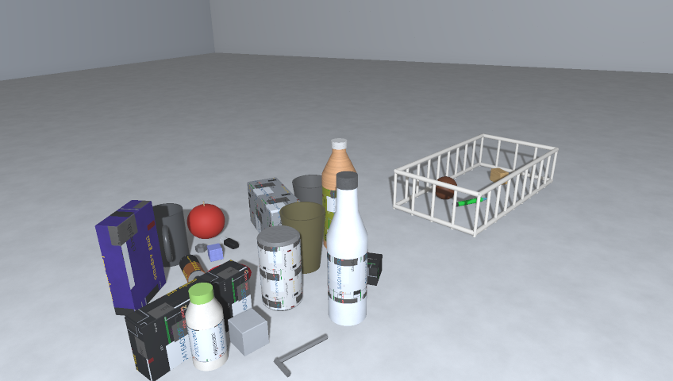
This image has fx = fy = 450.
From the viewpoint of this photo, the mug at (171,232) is 0.823 m away.
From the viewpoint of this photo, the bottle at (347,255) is 0.638 m away.
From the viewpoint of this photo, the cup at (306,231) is 0.775 m away.
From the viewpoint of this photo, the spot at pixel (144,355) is 0.572 m away.
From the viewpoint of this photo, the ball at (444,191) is 1.089 m away.
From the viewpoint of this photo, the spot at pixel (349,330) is 0.673 m away.
